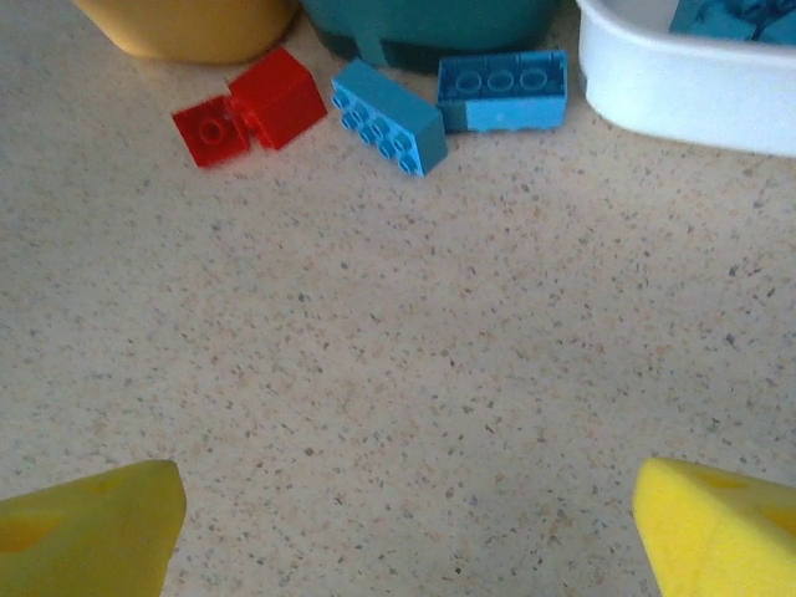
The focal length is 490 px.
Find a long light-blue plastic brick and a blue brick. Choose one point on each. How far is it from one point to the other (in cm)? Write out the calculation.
Long light-blue plastic brick: pixel (499, 92), depth ≈ 24.1 cm
Blue brick: pixel (391, 118), depth ≈ 23.5 cm
Offset across the image ≈ 5.6 cm
Depth offset = 24.1 − 23.5 = 0.6 cm
Straight-line distance = √(offset across the image² + depth offset²) = √(5.6² + 0.6²) = 5.6 cm
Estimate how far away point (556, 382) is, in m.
0.204
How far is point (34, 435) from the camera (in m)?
0.240
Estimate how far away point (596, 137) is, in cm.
24.6
